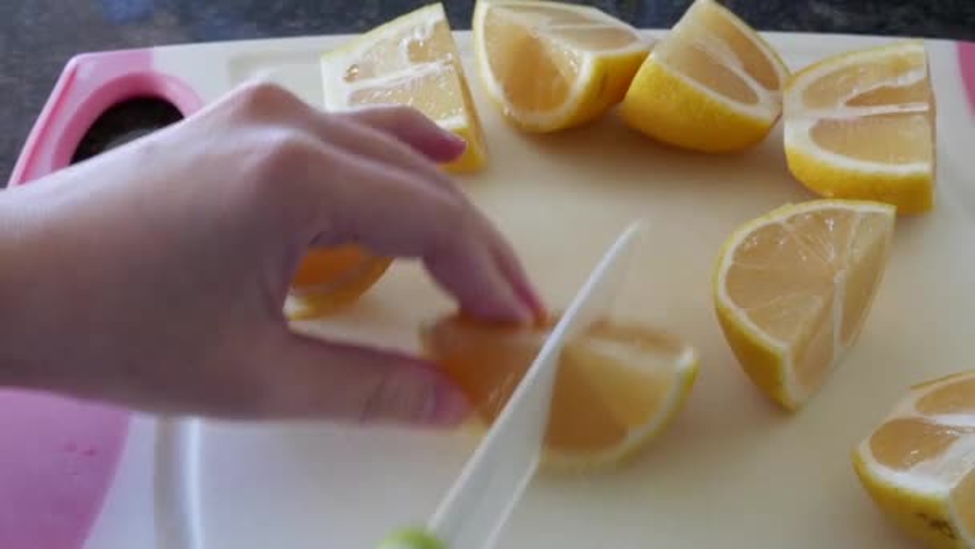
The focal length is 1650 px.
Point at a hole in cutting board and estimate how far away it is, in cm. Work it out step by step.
Position in the image: (125, 126)
Endpoints: (71, 158), (172, 105)
Size in the image = sqrt((172 - 71)**2 + (158 - 105)**2) = 114 px
Physical size ~ 3.6 cm
Distance from the camera = focal length * physical size / size in the image = 1650 * 3.6 / 114 = 52.1 cm
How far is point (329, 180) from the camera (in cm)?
38.1
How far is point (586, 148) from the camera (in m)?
0.495
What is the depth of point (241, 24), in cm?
58.2
